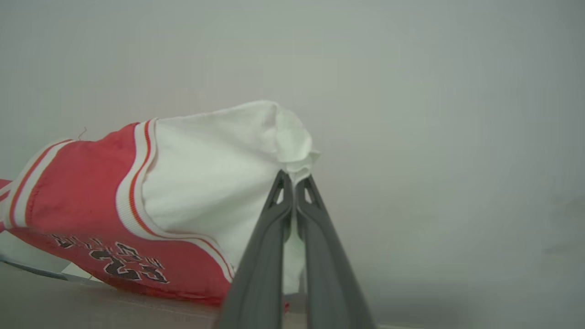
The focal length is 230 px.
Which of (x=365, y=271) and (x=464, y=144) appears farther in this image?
(x=365, y=271)

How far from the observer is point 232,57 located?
0.239m

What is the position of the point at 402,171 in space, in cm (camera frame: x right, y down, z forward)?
(14.5, 1.2, 28.5)

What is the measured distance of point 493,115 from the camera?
23.9 cm

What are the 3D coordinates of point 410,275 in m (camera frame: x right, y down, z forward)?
(0.212, 0.200, 0.385)

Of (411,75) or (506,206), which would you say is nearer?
(411,75)

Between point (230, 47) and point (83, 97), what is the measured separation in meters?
0.214

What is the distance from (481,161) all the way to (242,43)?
1.032 feet

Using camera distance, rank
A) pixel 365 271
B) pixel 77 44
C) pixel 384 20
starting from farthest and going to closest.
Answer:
pixel 365 271
pixel 77 44
pixel 384 20

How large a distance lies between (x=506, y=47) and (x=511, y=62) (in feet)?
0.056

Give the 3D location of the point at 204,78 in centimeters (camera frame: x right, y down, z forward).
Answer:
(-9.9, -9.6, 25.3)

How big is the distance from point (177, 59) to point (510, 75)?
1.167 feet

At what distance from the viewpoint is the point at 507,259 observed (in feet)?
1.121

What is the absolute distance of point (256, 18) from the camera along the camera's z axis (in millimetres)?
220

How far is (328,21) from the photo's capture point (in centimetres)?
21.5

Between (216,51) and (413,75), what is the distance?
0.211 m

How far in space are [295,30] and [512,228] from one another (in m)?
0.404

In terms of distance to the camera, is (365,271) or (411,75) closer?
(411,75)

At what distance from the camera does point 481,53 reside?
213mm

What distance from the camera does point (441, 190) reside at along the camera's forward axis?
29.2cm

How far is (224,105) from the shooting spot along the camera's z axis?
266 mm

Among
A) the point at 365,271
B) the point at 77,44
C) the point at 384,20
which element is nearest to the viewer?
the point at 384,20

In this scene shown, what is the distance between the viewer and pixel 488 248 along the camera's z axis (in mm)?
334
